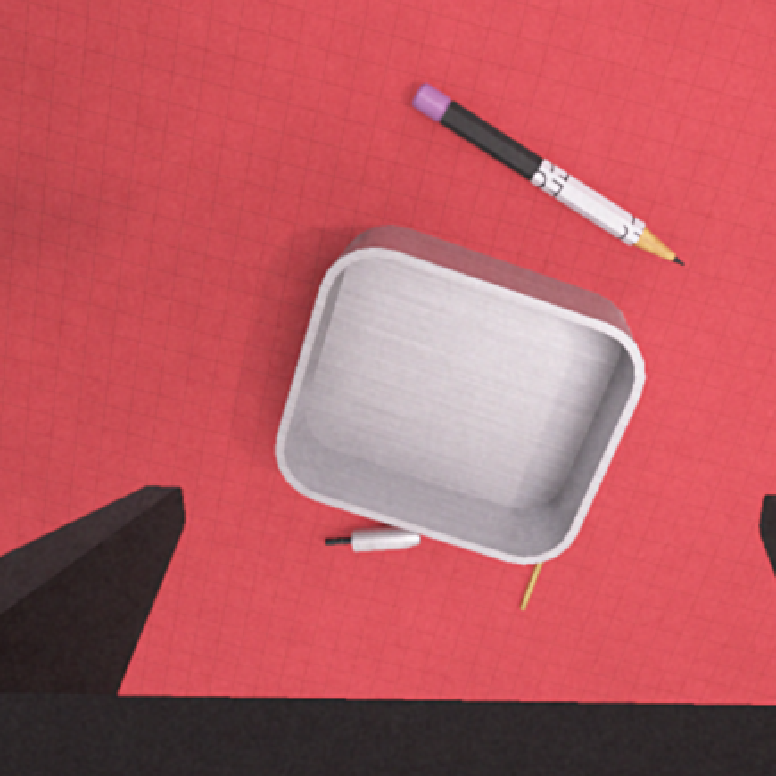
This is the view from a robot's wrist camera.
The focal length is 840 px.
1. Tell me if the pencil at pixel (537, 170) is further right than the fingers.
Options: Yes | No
Yes
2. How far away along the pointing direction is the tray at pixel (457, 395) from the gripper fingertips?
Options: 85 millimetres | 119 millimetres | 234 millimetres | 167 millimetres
234 millimetres
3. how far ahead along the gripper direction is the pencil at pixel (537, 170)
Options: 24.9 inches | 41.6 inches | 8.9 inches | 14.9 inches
8.9 inches
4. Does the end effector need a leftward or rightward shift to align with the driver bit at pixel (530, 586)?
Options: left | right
right
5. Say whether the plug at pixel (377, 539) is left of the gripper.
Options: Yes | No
Yes
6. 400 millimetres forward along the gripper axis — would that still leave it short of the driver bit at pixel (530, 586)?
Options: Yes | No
No
